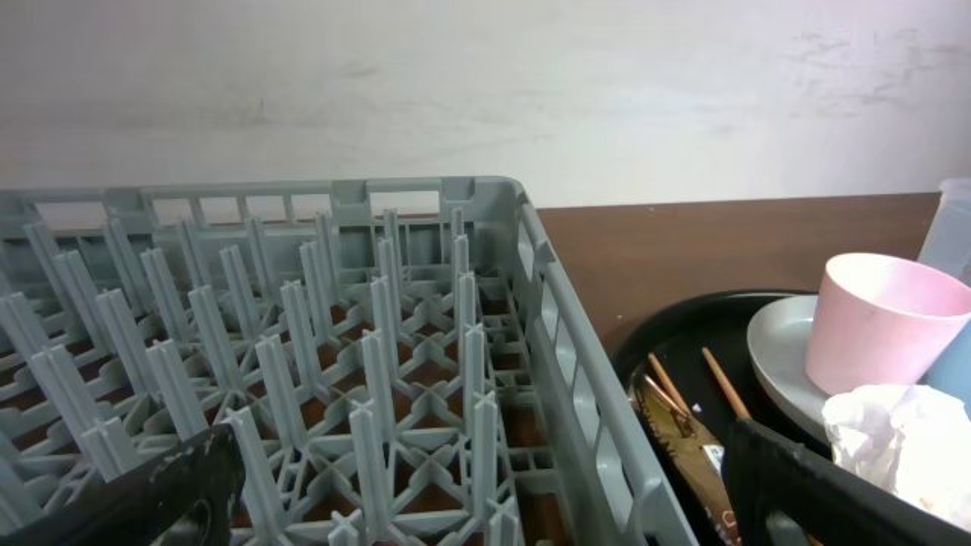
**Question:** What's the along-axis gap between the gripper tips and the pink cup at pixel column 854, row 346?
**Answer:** 0.18 metres.

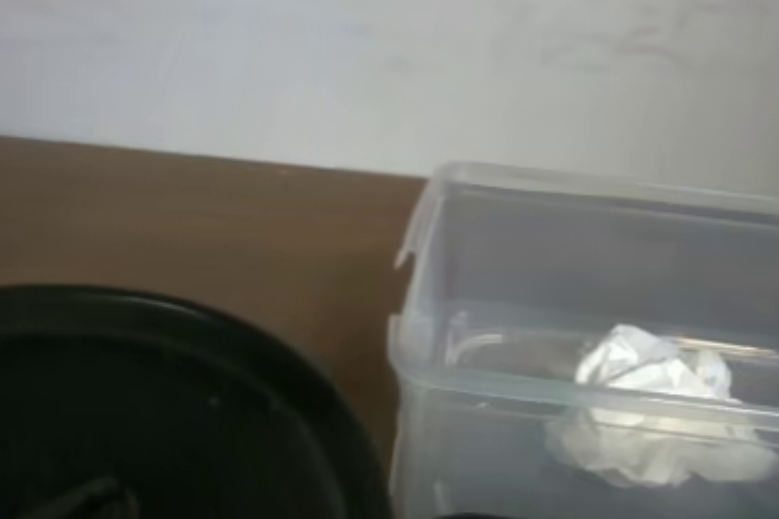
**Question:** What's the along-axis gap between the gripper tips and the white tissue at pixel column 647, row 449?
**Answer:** 0.11 metres.

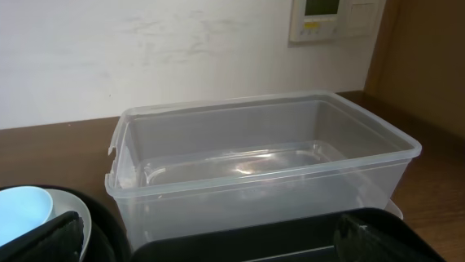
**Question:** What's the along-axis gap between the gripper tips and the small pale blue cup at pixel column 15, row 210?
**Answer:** 0.12 metres.

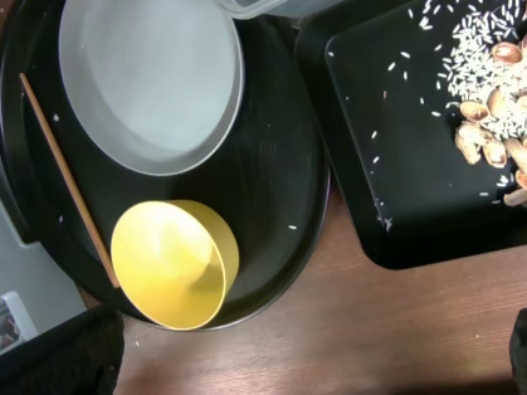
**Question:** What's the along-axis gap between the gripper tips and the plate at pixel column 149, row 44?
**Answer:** 0.30 metres.

